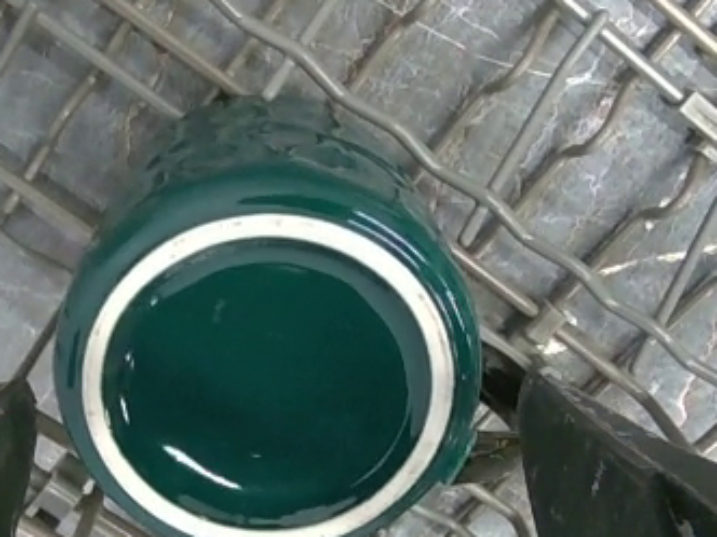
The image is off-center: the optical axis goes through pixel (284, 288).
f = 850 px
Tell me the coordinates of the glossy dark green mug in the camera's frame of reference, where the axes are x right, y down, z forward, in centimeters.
(-0.3, 0.8, 15.8)

